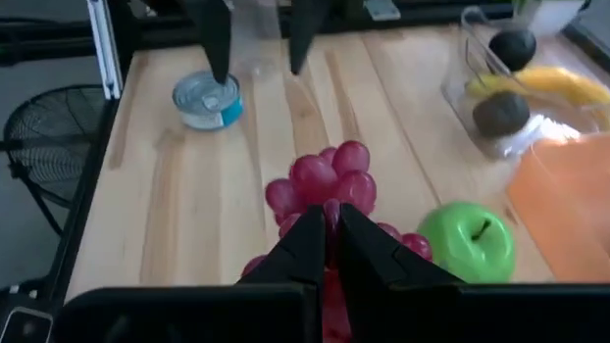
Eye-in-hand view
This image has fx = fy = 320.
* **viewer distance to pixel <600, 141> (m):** 0.325
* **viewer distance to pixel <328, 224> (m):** 0.095
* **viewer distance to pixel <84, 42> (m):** 0.501
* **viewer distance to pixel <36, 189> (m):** 1.044
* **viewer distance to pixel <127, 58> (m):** 0.490
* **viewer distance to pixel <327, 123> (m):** 0.417
